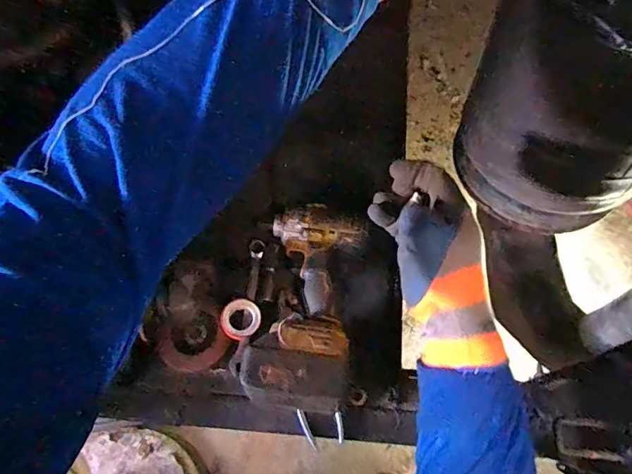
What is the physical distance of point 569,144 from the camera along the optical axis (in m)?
0.466

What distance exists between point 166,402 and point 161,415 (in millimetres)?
15

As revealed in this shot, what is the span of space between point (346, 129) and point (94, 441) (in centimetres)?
69.0

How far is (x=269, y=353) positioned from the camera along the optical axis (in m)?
0.501

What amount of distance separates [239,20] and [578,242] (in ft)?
3.348

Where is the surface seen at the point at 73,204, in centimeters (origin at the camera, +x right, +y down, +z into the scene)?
(-11.7, -1.6, 22.7)

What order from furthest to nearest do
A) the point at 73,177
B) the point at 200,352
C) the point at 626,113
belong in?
the point at 200,352 > the point at 626,113 > the point at 73,177

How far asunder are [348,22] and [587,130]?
307 mm

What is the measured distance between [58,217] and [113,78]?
0.238 feet

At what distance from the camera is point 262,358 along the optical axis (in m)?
0.499

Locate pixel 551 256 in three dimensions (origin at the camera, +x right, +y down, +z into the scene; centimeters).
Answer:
(31.7, 2.6, 63.7)

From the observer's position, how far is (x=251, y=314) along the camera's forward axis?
0.575 m

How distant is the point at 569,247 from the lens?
1.041 m

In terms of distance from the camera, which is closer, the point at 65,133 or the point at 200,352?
the point at 65,133

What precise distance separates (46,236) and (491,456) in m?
0.330

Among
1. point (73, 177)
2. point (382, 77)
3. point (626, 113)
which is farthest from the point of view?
point (382, 77)

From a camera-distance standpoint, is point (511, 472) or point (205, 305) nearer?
point (511, 472)

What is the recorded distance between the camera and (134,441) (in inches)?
32.83

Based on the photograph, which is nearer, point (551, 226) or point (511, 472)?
point (511, 472)

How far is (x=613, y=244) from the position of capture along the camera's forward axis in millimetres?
1005

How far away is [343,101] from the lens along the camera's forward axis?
0.641 m

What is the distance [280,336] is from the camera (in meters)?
0.507

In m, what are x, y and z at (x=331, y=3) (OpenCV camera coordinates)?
(0.008, -0.123, 0.250)
